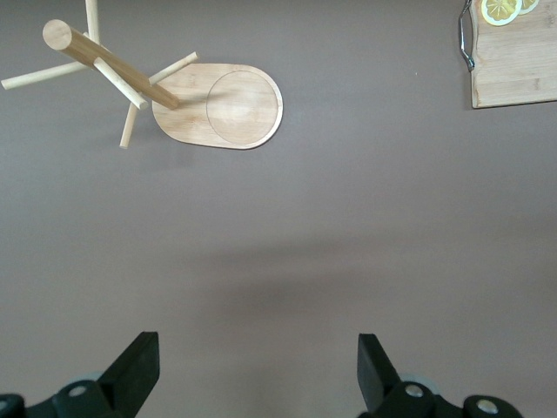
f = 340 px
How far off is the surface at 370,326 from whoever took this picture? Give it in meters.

I'd say 0.617 meters.

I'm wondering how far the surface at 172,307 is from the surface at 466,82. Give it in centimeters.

Roughly 64.6 centimeters.

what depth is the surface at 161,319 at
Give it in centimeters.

62.2 centimeters.

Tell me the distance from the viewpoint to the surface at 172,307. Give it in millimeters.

Estimated at 619 millimeters.

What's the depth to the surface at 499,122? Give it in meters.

Around 0.567 meters.

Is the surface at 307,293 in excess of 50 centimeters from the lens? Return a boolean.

True

